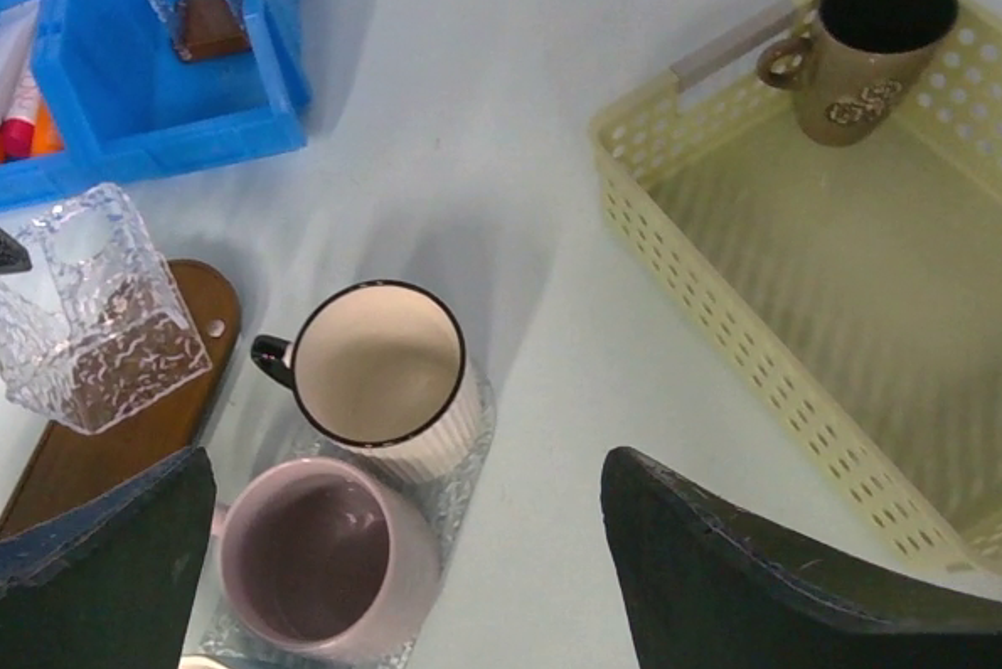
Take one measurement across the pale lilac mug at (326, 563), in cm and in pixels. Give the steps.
True size ≈ 11.5 cm
Edges: (230, 506), (422, 621)
Size in the image = √((422 - 230)² + (621 - 506)²) = 224 px
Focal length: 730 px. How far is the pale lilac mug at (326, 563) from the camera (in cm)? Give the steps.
Distance = focal length · true size / size in the image = 730 · 11.5 / 224 = 37.5 cm
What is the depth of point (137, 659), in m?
0.11
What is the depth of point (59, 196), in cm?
55.3
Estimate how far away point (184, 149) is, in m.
0.51
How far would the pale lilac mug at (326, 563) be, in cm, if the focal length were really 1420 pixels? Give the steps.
Distance = focal length · true size / size in the image = 1420 · 11.5 / 224 = 72.9 cm
